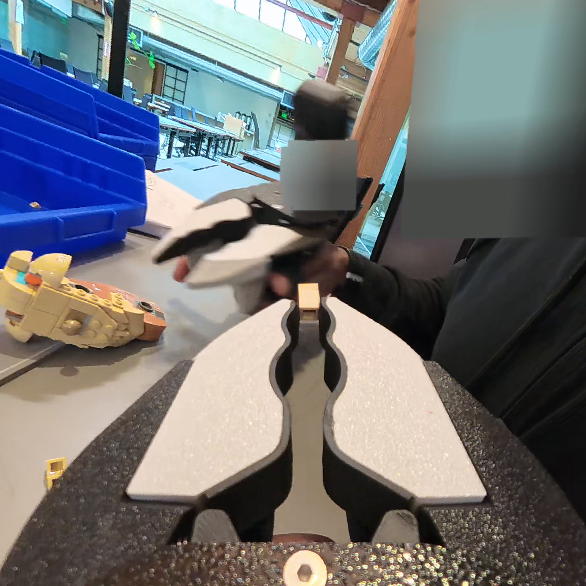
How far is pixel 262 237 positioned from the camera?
268 millimetres

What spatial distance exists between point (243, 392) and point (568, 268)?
228mm

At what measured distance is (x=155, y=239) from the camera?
527mm

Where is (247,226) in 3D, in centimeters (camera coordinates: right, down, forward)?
(-3.5, -5.0, 29.3)

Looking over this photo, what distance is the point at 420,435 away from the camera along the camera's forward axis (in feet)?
0.228

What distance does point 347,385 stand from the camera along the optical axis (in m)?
0.084

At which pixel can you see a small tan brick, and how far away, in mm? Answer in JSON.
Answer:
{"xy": [308, 298], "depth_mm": 137}

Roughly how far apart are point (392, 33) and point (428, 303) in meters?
1.576

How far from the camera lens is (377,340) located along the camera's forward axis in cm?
10.1

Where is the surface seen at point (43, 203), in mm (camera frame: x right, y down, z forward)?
(-319, -110, 491)

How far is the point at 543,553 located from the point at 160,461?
67 mm

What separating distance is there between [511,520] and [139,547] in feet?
0.198

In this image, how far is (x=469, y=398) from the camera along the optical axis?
0.259 feet

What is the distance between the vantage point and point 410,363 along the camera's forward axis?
91 mm

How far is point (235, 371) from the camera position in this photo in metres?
0.089
